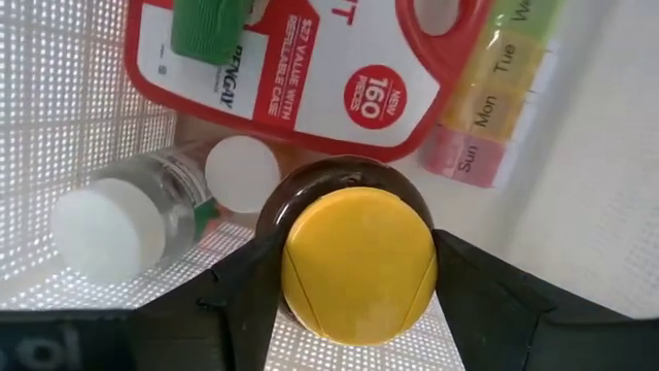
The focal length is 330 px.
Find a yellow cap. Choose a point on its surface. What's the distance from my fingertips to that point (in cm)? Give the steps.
Where the fingertips would meet: at (362, 246), depth: about 11.0 cm
Yellow cap: at (360, 259), depth: about 9.2 cm
Forward = object depth - fingertip depth = 9.2 - 11.0 = -1.8 cm
Right of the fingertips: about -0.2 cm
Down from the fingertips: about 0.0 cm
Distance = sqrt(forward^2 + right^2 + down^2) = sqrt((-1.8)^2 + (-0.2)^2 + 0.0^2) = 1.8 cm
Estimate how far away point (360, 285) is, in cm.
9.3
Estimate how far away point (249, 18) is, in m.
0.151
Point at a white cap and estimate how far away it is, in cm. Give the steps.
Pixel: (106, 220)
Edge pixels: (62, 257), (155, 204)
Apparent span = sqrt((155 - 62)^2 + (257 - 204)^2) = 107 px
Physical span: about 4.7 cm
Depth = focal length * physical span / apparent span = 330 * 4.7 / 107 = 14.5 cm
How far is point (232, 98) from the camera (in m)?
0.162
